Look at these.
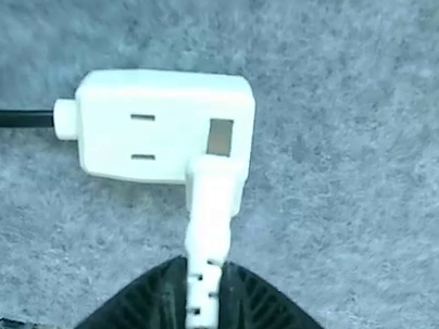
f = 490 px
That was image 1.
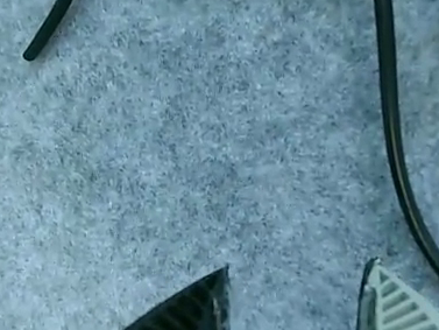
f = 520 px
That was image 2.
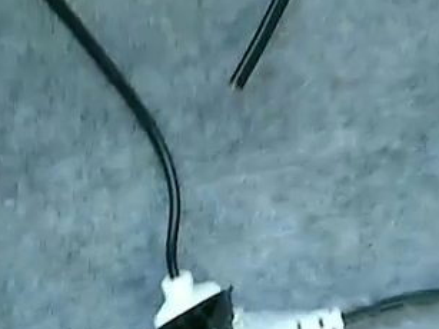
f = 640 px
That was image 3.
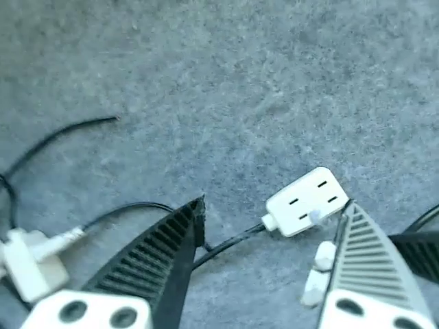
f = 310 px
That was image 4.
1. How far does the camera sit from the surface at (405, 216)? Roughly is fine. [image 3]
About 8 inches
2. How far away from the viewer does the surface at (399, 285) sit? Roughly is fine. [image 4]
About 3 inches
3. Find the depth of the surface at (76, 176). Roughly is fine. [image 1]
About 6 inches
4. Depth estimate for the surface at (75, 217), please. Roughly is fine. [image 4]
About 10 inches
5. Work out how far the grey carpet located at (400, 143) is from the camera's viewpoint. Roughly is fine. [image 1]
About 6 inches
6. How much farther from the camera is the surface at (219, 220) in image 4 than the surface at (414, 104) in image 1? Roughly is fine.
3 inches
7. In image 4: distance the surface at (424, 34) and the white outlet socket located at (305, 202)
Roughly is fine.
About 5 inches
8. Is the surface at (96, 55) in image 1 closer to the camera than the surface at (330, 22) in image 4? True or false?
True
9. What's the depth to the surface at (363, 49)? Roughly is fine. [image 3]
About 8 inches
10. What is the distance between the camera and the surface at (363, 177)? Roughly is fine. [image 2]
About 5 inches
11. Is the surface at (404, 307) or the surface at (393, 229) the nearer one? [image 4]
The surface at (404, 307)
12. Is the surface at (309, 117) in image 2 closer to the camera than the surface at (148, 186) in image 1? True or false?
True
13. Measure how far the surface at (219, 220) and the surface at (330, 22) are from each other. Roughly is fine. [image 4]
About 6 inches
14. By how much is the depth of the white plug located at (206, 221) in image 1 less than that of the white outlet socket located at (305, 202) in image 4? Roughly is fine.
4 inches
